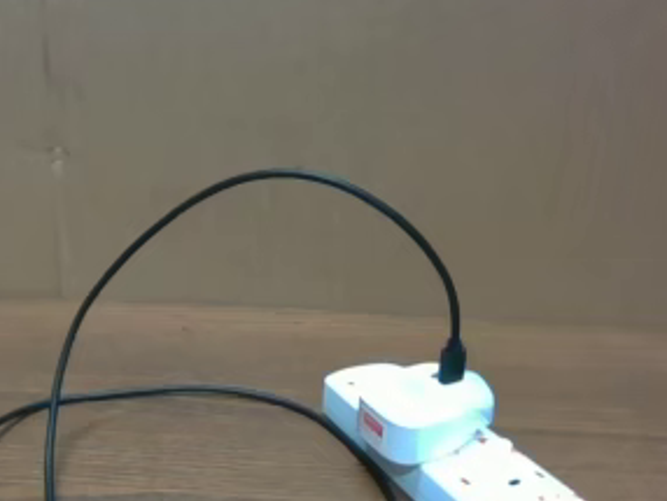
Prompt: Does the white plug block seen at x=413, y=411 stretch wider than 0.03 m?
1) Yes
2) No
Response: 1

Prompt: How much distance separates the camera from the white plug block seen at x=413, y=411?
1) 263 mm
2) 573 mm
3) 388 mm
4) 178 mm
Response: 3

